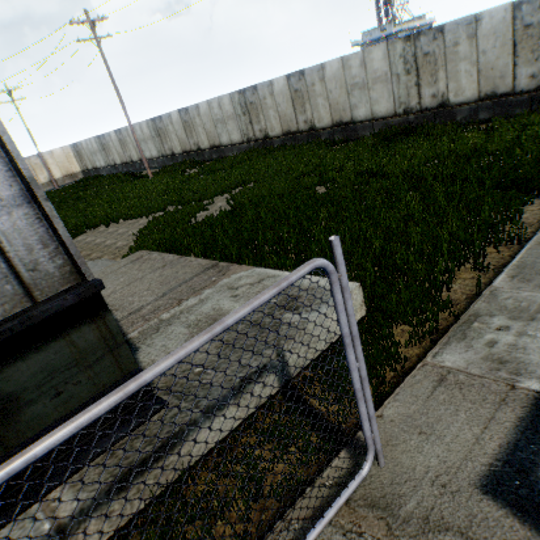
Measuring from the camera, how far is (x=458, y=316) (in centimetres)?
568

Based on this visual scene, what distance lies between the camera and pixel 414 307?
6034 mm

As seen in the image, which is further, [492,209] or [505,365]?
[492,209]

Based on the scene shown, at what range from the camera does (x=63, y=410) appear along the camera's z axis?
4149 millimetres

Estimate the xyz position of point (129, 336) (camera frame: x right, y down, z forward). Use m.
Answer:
(-2.16, 1.04, 6.42)

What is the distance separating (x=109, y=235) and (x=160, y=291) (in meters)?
10.6

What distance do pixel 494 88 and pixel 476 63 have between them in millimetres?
1168

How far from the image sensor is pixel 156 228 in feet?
50.1

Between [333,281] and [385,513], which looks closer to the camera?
[333,281]

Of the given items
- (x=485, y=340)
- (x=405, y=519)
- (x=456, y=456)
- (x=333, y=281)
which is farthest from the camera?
(x=485, y=340)

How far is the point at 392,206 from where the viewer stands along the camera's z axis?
31.3ft

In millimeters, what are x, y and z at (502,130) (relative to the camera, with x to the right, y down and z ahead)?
(7319, -4321, 13528)

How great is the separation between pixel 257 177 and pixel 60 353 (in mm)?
15050

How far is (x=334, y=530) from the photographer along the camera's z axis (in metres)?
3.19

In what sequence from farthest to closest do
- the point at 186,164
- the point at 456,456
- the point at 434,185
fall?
1. the point at 186,164
2. the point at 434,185
3. the point at 456,456

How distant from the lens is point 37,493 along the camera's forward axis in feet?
12.3

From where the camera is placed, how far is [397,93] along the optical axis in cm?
1921

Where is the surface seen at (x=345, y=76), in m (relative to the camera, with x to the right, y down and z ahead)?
(3.57, -8.98, 20.69)

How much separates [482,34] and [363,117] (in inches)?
235

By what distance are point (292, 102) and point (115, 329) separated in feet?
70.7

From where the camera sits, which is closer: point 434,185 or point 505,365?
point 505,365

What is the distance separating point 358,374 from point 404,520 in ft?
4.05

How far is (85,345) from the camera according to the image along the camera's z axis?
4251 mm
